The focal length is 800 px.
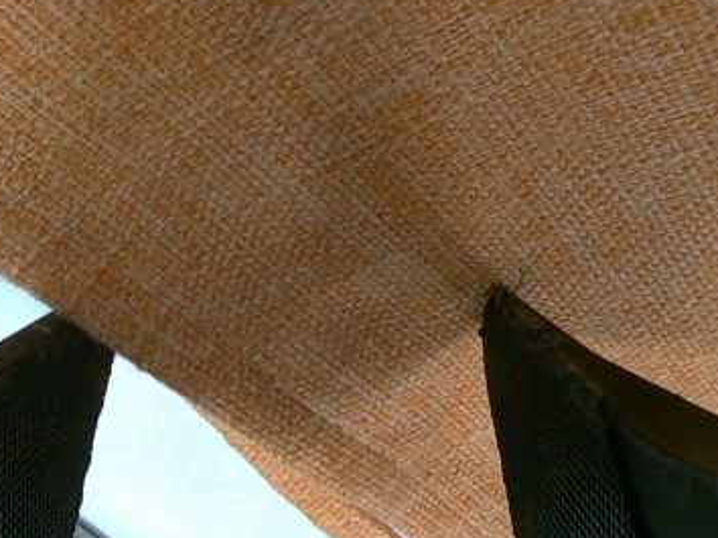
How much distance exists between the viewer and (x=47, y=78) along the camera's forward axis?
108mm

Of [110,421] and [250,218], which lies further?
[110,421]

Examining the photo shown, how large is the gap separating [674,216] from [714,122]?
17 mm

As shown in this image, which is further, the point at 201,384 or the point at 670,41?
the point at 201,384

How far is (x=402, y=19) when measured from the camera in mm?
110

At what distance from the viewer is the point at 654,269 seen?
0.137 m

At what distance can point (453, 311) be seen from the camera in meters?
0.143

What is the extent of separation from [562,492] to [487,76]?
58 millimetres

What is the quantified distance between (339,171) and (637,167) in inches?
1.84

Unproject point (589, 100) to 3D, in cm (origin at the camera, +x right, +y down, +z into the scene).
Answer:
(3.5, -2.5, 11.9)

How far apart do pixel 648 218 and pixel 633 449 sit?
0.061m

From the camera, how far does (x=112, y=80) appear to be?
0.110 meters

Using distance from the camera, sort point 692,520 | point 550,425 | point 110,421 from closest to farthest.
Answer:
point 692,520 → point 550,425 → point 110,421

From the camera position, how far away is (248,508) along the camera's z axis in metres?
0.219

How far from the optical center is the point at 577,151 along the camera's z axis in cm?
12.4

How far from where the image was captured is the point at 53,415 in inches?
4.66

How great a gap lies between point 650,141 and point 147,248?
0.080m

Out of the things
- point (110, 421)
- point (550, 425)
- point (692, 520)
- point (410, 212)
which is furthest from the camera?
point (110, 421)

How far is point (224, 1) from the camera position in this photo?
0.347ft

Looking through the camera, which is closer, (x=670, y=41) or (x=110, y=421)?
(x=670, y=41)

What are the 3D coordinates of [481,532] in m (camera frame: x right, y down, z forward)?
(0.027, 0.058, 0.183)

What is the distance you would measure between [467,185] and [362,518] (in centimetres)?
8.3

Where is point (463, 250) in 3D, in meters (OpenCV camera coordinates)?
(0.017, -0.003, 0.135)
